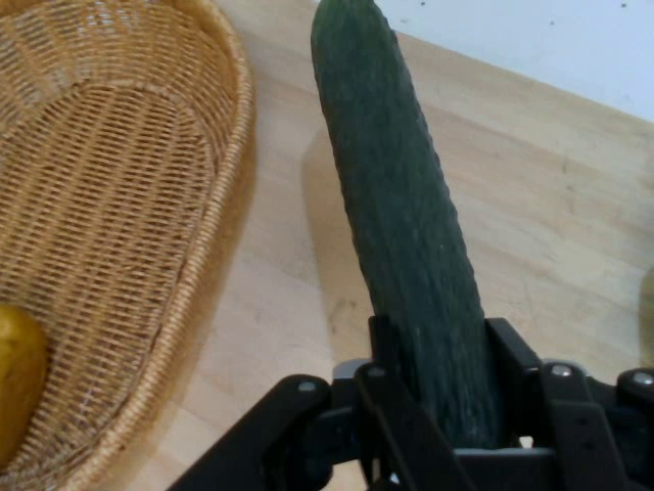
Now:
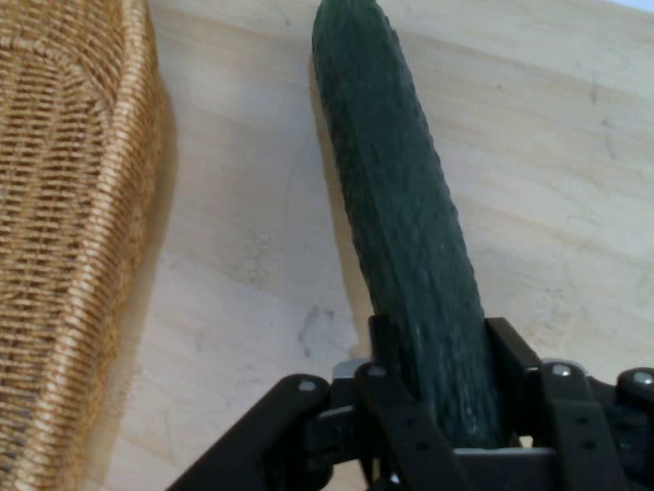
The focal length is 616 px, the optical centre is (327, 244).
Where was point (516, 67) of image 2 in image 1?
[511, 140]
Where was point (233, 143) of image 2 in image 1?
[297, 176]
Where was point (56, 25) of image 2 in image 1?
[178, 77]
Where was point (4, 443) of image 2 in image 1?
[115, 369]
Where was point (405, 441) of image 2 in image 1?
on the gripper
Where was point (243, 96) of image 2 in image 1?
[308, 142]
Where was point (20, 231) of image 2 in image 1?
[140, 224]
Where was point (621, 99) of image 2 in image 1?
[585, 172]
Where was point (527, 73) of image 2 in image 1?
[518, 146]
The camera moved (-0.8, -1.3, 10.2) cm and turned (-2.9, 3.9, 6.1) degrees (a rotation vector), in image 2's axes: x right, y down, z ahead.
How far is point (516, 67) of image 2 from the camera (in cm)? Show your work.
In image 1: (511, 140)
Lens distortion: small
Corrected for the turn = (511, 140) rotated by (2.9, -3.9, -6.1) degrees = (454, 93)
Parallax in x = 454 − 516 = -62 px
Pixels from centre = 454 − 327 = 127 px
Depth = (focal length × move right − pixels from centre × move ahead) ÷ parallax = (616 × (-0.8) − 127 × 10.2) ÷ (-62) = (-492.8 − 1295.4) ÷ (-62) = -1788.2 ÷ (-62) = 28.8 cm
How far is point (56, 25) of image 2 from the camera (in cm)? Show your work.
In image 1: (178, 77)
Lens distortion: small
Corrected for the turn = (178, 77) rotated by (2.9, -3.9, -6.1) degrees = (111, 59)
Parallax in x = 111 − 56 = 55 px
Pixels from centre = 111 − 327 = -216 px
Depth = (focal length × move right − pixels from centre × move ahead) ÷ parallax = (616 × (-0.8) − (-216) × 10.2) ÷ 55 = (-492.8 − (-2203.2)) ÷ 55 = 1710.4 ÷ 55 = 31.1 cm
